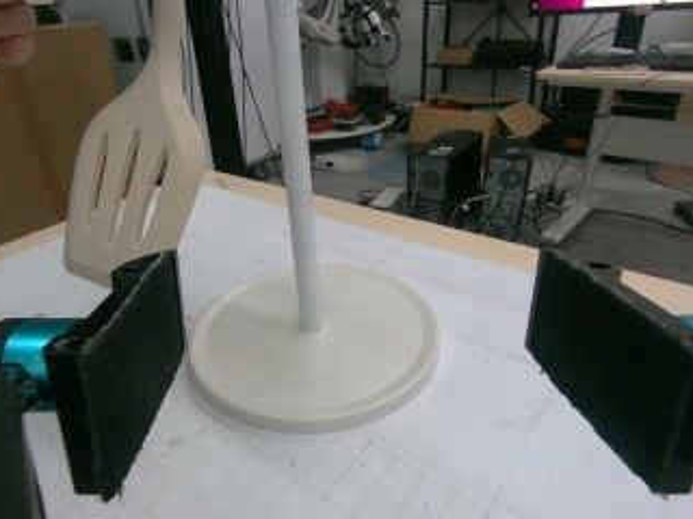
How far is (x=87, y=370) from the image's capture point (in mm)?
62

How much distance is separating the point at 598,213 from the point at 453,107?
113.3 centimetres

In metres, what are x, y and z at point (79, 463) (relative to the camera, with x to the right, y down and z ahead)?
(-0.039, 0.030, 0.065)

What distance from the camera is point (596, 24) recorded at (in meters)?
2.655

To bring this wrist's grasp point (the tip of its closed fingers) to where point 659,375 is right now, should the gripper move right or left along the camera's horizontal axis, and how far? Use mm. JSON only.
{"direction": "right", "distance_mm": 41}

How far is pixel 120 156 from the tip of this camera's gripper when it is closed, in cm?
14.0

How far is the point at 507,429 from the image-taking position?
0.316 metres

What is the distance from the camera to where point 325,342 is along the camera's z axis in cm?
38.1

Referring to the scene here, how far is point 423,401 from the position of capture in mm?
339

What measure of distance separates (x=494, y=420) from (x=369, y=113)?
10.635ft

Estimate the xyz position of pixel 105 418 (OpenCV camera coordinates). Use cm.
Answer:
(-3.6, 2.3, 6.6)

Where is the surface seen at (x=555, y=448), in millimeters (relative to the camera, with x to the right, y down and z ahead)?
(129, 118, 303)

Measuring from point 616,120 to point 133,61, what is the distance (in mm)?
2057

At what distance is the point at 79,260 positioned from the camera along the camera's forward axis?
0.675 ft

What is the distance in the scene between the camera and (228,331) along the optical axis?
1.297ft

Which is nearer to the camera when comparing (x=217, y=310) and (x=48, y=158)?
(x=217, y=310)

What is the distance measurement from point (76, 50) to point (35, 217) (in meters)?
0.650

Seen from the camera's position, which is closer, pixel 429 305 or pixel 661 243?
pixel 429 305

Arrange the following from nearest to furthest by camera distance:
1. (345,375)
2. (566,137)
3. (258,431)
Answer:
(258,431) < (345,375) < (566,137)

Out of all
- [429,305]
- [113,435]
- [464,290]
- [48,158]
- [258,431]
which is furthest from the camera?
[48,158]

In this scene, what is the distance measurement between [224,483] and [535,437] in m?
0.199

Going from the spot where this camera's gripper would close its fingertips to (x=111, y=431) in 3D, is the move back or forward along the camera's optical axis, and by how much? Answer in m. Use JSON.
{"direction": "back", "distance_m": 0.044}

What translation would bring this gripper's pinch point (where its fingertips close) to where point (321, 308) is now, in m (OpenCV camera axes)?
(-0.020, 0.034, 0.276)

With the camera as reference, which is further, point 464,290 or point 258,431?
point 464,290

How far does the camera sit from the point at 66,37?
5.393 ft

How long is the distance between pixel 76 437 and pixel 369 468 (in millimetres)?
256

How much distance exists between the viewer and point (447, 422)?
323 mm
